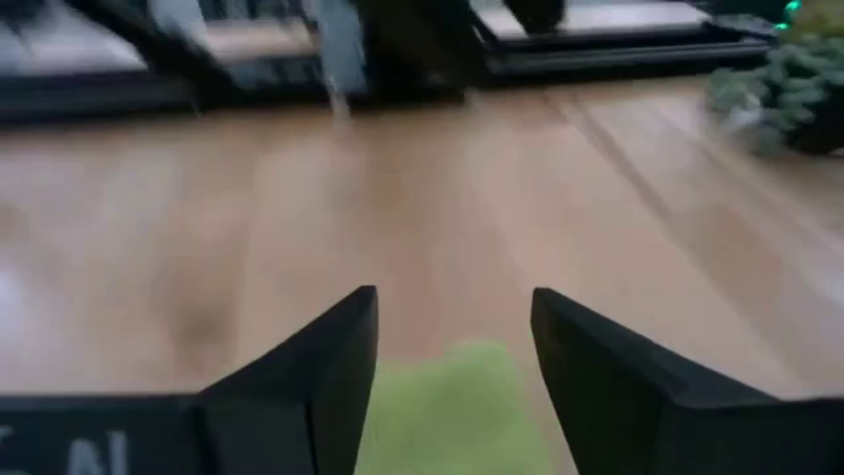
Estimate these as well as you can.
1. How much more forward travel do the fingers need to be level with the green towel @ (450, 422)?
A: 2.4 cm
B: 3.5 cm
B
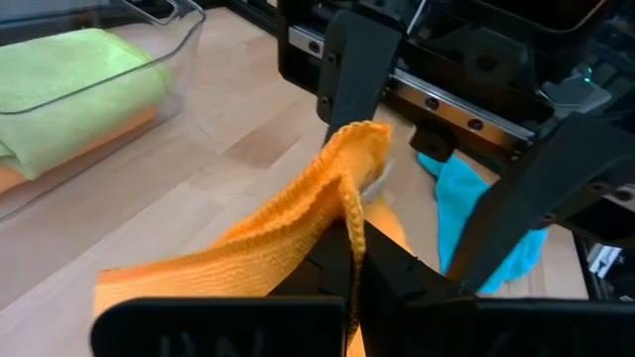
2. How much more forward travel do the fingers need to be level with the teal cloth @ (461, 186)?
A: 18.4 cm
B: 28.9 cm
B
